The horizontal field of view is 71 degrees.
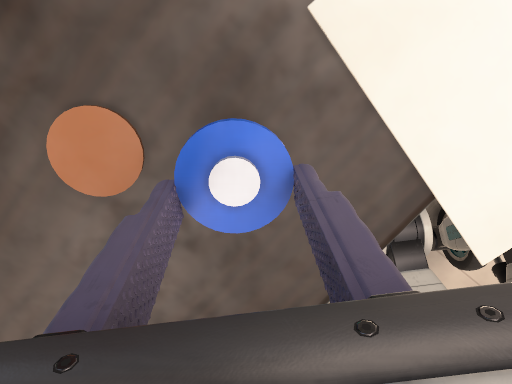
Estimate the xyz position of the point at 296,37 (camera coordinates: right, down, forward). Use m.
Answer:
(0.028, -0.107, 0.250)

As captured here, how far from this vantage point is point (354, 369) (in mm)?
62

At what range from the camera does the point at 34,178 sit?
0.278 metres

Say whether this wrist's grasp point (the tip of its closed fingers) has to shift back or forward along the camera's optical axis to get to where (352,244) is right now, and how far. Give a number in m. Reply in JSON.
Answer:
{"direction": "back", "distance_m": 0.090}

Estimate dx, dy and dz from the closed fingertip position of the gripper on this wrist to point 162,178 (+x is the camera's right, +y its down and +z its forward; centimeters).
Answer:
(-6.2, -1.0, 7.5)

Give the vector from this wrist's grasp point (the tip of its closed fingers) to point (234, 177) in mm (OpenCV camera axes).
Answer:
(-1, -7, -14)

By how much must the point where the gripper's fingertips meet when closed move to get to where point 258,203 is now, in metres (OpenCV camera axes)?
(0.012, 0.007, -0.003)

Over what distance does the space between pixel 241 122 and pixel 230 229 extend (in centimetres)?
6.3

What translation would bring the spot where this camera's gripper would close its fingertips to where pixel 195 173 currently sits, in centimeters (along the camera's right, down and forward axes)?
(-2.2, -1.0, -1.1)

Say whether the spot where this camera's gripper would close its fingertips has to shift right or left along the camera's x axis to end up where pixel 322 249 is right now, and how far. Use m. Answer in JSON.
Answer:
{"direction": "right", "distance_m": 0.035}

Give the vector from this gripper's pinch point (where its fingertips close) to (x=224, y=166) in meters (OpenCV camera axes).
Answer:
(-0.006, -0.013, -0.016)

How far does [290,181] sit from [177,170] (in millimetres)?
62

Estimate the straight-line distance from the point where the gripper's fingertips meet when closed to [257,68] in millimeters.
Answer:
101

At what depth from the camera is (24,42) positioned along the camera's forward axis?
24.3 cm

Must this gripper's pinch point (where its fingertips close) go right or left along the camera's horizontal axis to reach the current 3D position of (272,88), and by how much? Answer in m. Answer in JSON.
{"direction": "right", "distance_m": 0.023}

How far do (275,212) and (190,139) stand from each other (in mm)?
63

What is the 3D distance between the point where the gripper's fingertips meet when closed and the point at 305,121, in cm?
9.6

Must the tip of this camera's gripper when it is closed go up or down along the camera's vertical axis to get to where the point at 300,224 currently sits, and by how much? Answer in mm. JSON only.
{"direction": "down", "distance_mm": 28}

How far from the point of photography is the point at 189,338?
72 mm

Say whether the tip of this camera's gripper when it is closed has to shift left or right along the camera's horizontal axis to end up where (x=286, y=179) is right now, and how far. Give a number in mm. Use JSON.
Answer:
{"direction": "right", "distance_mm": 28}
